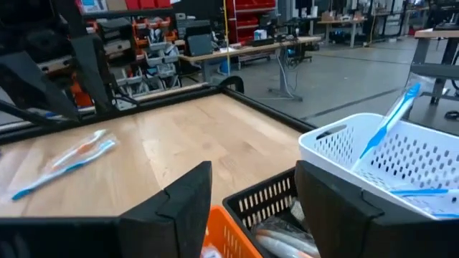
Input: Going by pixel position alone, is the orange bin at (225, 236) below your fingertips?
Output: yes
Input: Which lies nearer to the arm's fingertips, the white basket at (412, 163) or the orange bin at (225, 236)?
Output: the orange bin
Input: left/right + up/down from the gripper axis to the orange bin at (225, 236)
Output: left 1.6 cm / down 12.3 cm
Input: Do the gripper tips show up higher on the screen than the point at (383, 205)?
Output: yes
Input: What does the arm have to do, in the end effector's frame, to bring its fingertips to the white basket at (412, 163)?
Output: right 22.6 cm / down 9.1 cm / forward 17.0 cm
